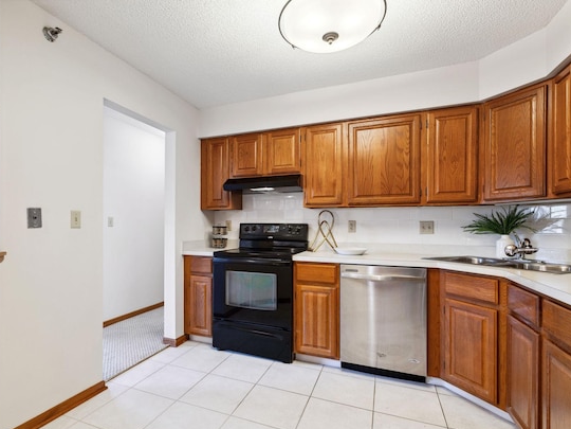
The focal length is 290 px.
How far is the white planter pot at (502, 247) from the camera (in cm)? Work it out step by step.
Opposite edges: (504, 234), (504, 258)
Physical span ~ 17.6 cm
Span in pixels = 258 - 234 = 24 px
Depth = focal length * physical span / span in pixels = 290 * 17.6 / 24 = 212.7 cm
